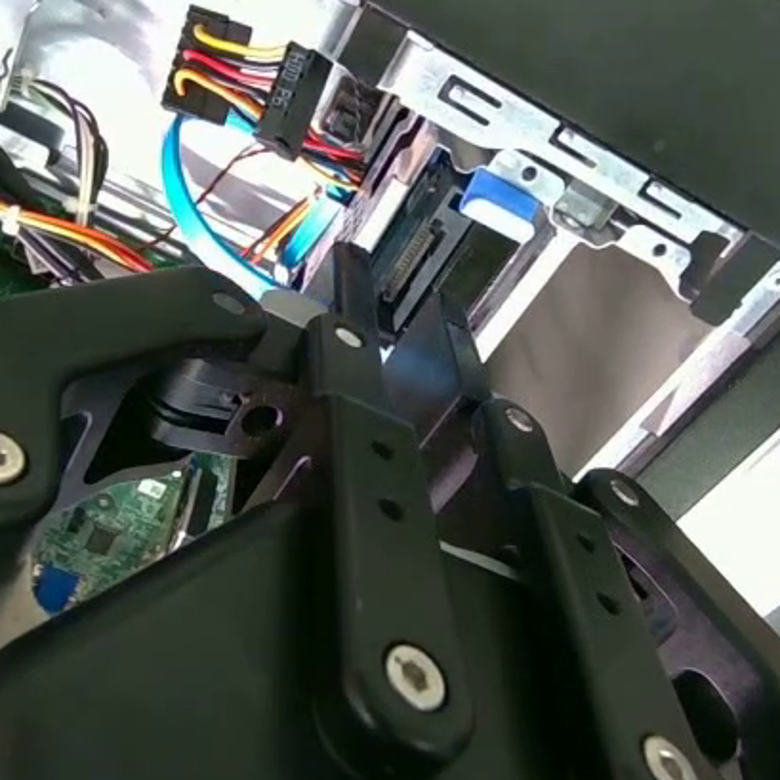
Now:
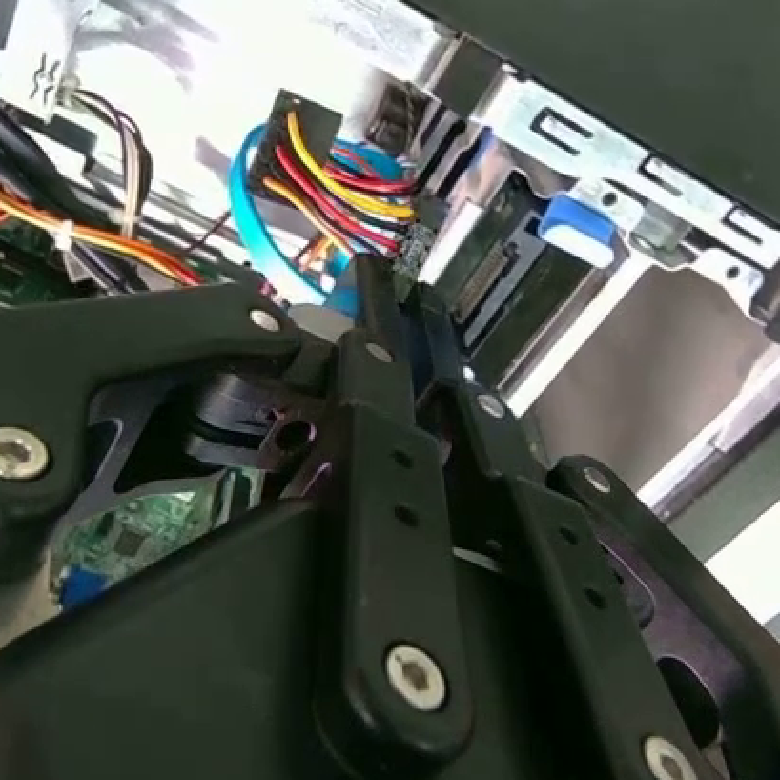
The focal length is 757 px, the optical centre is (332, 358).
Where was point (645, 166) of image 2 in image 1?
[557, 137]
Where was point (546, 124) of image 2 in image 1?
[454, 94]
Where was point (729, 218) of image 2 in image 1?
[646, 191]
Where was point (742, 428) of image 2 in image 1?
[676, 409]
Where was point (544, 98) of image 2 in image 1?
[450, 66]
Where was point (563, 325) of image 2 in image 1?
[494, 305]
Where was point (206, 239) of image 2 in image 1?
[171, 233]
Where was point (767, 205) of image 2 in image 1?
[683, 177]
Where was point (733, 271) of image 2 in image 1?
[659, 249]
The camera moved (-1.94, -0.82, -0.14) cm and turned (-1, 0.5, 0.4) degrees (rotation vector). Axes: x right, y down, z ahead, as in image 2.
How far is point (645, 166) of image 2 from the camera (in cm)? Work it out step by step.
Match in image 1: (557, 137)
Lens distortion: small
Corrected for the turn = (557, 137) rotated by (1, -0.5, -0.4) degrees = (549, 122)
Shift in x = 549 − 645 = -96 px
Pixels from centre = 549 − 332 = 217 px
Depth = (focal length × move right − pixels from centre × move ahead) ÷ shift = (757 × (-1.94) − 217 × (-0.14)) ÷ (-96) = (-1468.58 − (-30.38)) ÷ (-96) = -1438.2 ÷ (-96) = 15.0 cm
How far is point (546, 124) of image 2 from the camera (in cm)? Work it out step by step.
Match in image 1: (454, 94)
Lens distortion: small
Corrected for the turn = (454, 94) rotated by (1, -0.5, -0.4) degrees = (446, 79)
Shift in x = 446 − 546 = -100 px
Pixels from centre = 446 − 332 = 114 px
Depth = (focal length × move right − pixels from centre × move ahead) ÷ shift = (757 × (-1.94) − 114 × (-0.14)) ÷ (-100) = (-1468.58 − (-15.96)) ÷ (-100) = -1452.62 ÷ (-100) = 14.5 cm
